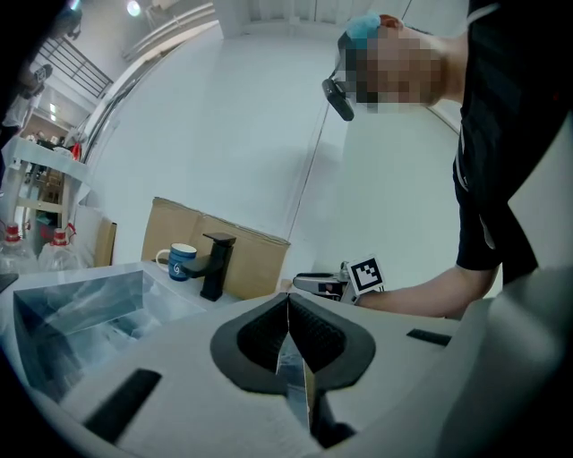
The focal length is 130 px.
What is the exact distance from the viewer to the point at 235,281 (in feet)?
1.287

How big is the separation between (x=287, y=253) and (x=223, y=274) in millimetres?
193

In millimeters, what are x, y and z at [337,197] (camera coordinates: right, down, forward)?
(261, -156, 649)

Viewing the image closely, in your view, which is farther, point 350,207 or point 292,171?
point 350,207

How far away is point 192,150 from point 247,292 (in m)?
0.616

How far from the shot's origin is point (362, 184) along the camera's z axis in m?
0.651

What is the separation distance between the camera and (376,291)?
0.242 m

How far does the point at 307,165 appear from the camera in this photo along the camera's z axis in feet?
1.433

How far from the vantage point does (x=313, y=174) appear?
43.1cm

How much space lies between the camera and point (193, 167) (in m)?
0.464

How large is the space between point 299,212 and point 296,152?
22.2 cm

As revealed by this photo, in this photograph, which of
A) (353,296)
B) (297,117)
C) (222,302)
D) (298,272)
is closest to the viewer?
(353,296)

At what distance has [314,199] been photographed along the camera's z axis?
422mm

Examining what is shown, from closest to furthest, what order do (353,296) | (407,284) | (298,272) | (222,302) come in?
(353,296), (222,302), (298,272), (407,284)

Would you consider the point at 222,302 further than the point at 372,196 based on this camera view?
No

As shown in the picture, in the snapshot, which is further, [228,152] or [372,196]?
[372,196]

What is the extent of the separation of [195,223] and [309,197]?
0.402 meters

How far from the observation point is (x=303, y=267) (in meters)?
0.402

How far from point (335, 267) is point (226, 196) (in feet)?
1.885

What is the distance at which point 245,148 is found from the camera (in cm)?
45.8

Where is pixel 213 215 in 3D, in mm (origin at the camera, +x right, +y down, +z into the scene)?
(-255, -45, 439)

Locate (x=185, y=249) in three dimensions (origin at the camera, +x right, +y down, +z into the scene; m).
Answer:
(-0.289, 0.061, 0.334)

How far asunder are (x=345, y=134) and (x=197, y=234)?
65.8 cm
